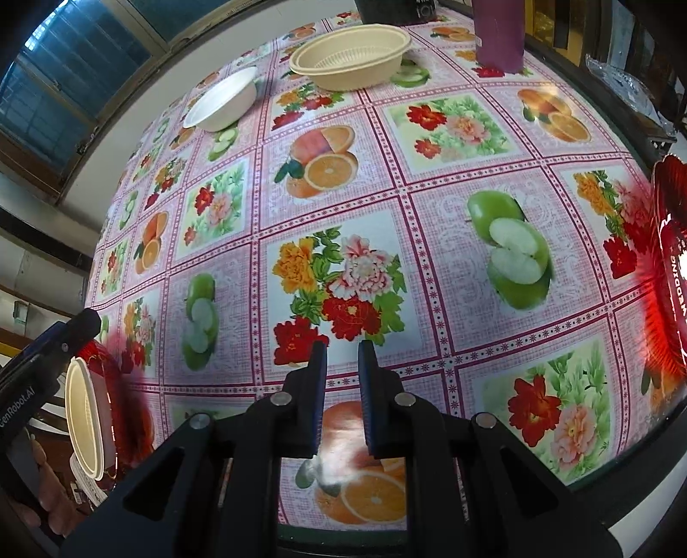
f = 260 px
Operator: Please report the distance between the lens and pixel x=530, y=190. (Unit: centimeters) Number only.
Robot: 14.6
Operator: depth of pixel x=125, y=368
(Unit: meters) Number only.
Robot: 0.228
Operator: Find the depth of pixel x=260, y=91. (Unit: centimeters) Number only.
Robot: 31.5
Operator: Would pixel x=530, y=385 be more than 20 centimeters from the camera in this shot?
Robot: no
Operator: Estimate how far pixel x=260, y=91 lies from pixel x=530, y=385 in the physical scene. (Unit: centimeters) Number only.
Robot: 46.8
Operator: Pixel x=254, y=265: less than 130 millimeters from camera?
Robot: no
